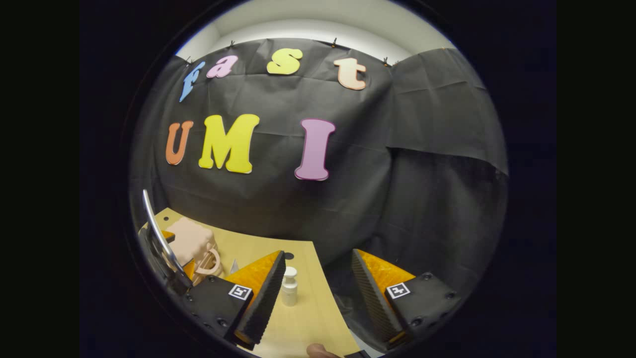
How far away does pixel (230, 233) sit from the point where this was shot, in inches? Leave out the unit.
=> 30.3
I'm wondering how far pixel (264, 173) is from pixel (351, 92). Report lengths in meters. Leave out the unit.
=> 0.672
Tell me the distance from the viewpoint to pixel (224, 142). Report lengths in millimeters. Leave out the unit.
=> 678
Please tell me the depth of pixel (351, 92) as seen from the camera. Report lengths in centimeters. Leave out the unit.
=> 71.6
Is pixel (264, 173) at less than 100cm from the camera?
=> yes
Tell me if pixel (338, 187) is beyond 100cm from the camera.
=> no
